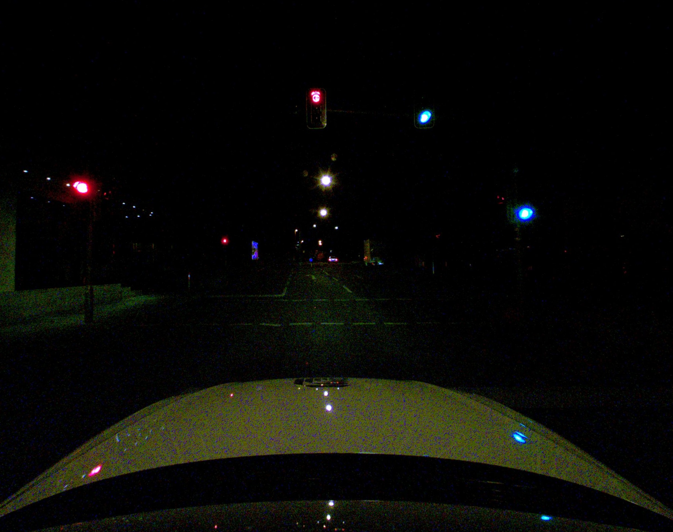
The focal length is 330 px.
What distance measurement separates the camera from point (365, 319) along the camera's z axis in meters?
7.92

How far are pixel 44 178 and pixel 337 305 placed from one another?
783 cm

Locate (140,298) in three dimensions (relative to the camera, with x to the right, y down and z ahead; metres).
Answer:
(-6.71, 1.11, 11.02)

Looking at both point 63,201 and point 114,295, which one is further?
point 114,295

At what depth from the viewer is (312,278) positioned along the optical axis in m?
21.1

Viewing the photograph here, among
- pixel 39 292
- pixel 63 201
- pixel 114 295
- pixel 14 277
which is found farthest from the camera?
pixel 114 295

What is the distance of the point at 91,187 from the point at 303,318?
5.72m

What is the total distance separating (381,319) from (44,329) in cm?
713

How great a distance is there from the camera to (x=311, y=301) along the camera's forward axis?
1083 cm

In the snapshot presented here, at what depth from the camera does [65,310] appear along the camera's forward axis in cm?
834

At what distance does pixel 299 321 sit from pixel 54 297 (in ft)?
20.7

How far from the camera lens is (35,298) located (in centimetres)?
745

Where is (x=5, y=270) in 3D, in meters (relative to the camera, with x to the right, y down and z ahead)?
(-7.11, 0.10, 6.71)

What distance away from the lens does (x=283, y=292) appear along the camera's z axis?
1359 cm

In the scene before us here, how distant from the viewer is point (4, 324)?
6.66m

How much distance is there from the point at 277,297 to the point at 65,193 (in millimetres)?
6880

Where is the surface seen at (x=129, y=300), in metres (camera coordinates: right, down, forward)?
(-6.85, 1.13, 10.60)

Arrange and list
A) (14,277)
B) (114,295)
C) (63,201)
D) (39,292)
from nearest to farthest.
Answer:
(14,277), (39,292), (63,201), (114,295)

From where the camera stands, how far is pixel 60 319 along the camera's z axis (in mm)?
7310

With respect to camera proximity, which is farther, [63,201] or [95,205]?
[63,201]

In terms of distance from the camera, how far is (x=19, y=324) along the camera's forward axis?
22.4ft

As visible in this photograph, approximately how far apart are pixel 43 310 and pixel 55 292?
1.82 ft
